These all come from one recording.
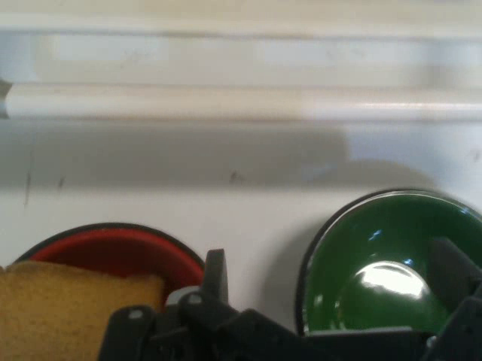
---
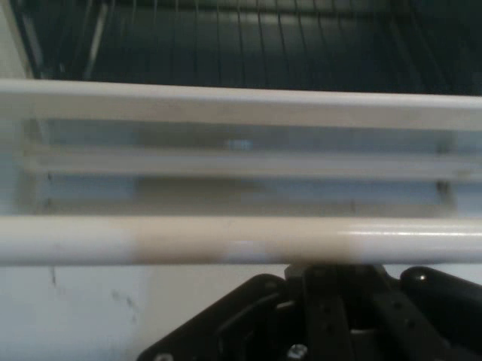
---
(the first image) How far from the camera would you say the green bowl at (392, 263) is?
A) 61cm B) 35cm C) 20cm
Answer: B) 35cm
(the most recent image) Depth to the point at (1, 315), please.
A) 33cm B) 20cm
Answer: A) 33cm
